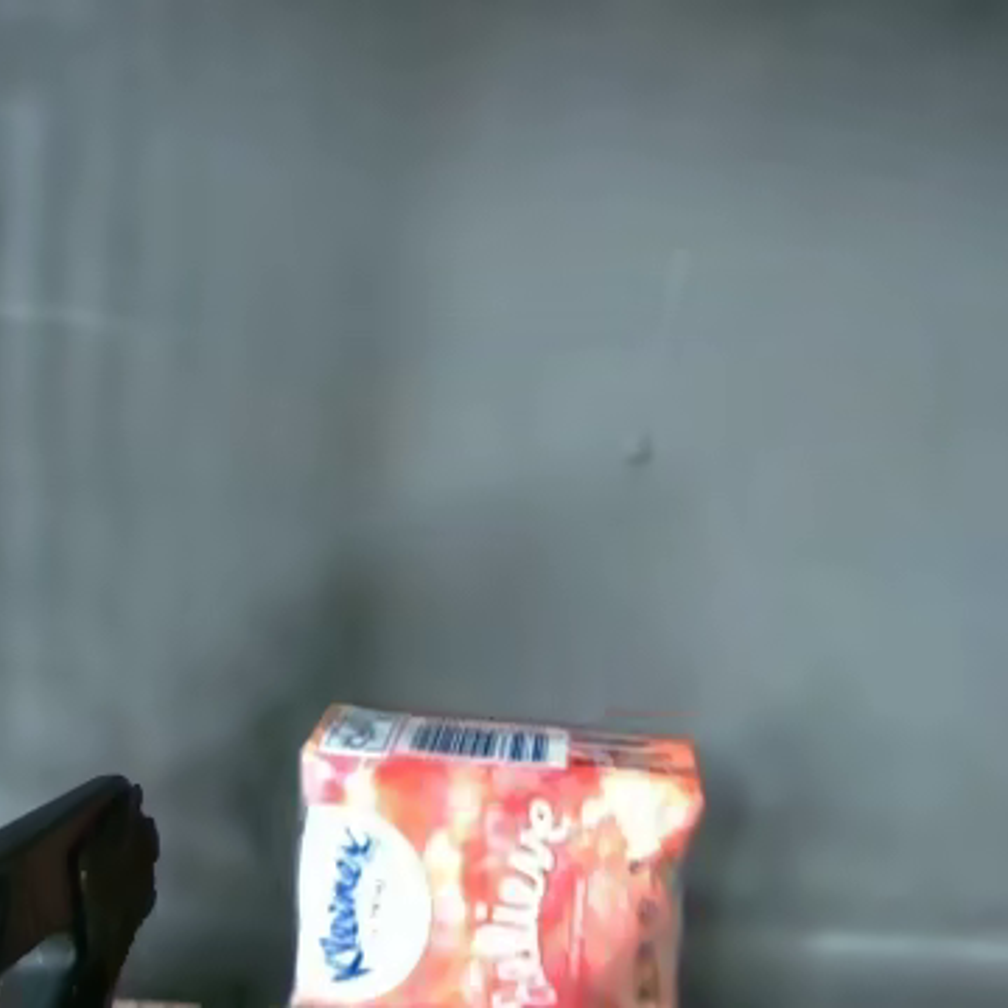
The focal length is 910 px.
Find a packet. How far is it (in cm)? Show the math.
Location: (497, 830)
Edges: (301, 855), (676, 872)
Size in the image = √((676 - 301)² + (872 - 855)²) = 375 px
Actual size ≈ 6.7 cm
Distance from the camera = focal length × actual size / size in the image = 910 × 6.7 / 375 = 16.3 cm
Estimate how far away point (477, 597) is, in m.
0.187
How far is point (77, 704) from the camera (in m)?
0.187
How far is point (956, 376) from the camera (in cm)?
18.7
